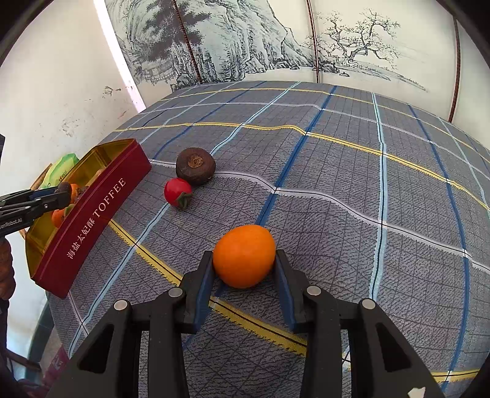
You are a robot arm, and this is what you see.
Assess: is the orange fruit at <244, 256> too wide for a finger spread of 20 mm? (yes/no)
yes

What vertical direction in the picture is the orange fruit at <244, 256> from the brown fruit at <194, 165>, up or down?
down

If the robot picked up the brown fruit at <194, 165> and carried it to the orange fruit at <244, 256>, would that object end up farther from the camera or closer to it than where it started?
closer

